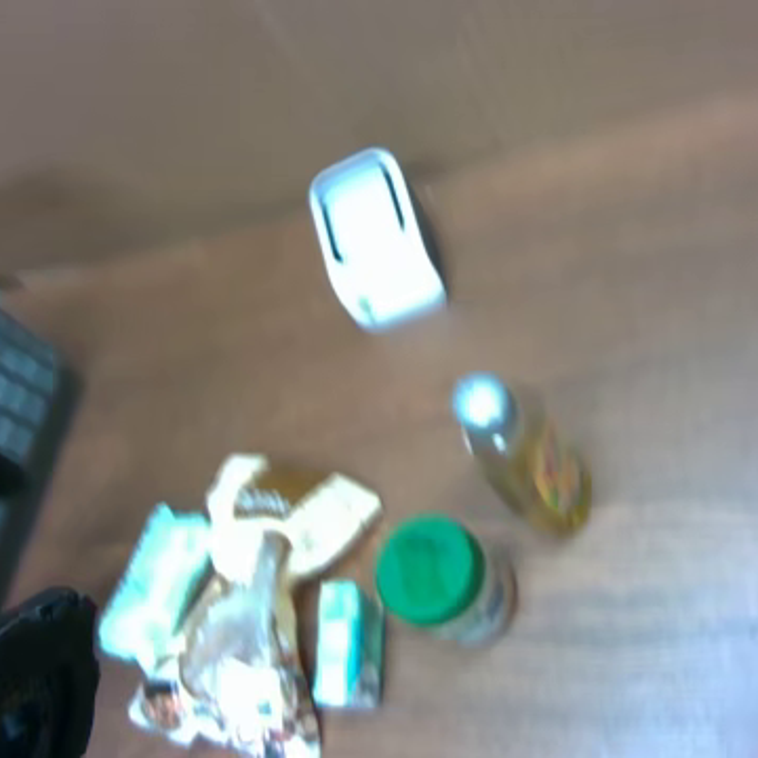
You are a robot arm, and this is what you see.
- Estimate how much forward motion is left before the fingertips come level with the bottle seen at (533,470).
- roughly 26.2 cm
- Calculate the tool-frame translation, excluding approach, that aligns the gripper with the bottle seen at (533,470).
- right by 4.5 cm / down by 14.0 cm
